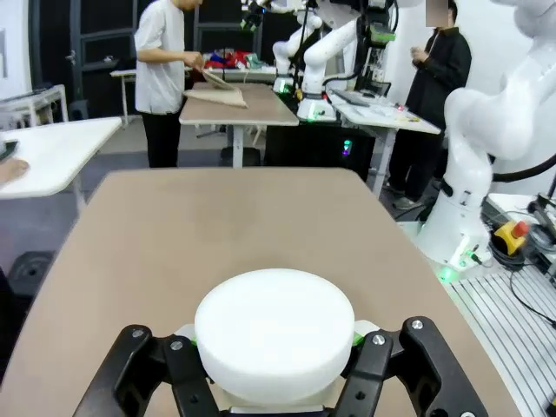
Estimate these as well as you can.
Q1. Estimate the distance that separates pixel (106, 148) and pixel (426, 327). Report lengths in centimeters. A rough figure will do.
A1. 370

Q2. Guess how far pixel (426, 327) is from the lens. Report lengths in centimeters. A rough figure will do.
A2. 11

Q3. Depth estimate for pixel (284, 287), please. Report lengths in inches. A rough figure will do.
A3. 5

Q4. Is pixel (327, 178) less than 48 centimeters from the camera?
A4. No.

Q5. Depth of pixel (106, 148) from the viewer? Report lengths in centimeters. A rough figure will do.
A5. 314

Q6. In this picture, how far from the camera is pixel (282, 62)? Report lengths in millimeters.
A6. 2230

